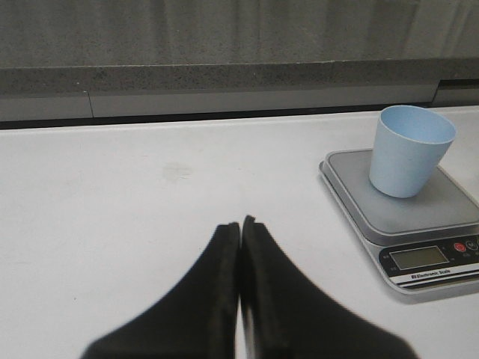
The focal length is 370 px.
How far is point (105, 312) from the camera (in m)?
0.327
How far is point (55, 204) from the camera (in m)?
0.433
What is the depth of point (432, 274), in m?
0.355
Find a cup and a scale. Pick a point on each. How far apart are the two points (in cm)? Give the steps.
Cup: pixel (413, 156), depth ≈ 36.8 cm
Scale: pixel (420, 238), depth ≈ 38.2 cm
Difference in the image plane ≈ 8.6 cm
Depth difference = 38.2 - 36.8 = 1.4 cm
Total distance = √(difference in the image plane² + depth difference²) = √(8.6² + 1.4²) = 8.7 cm
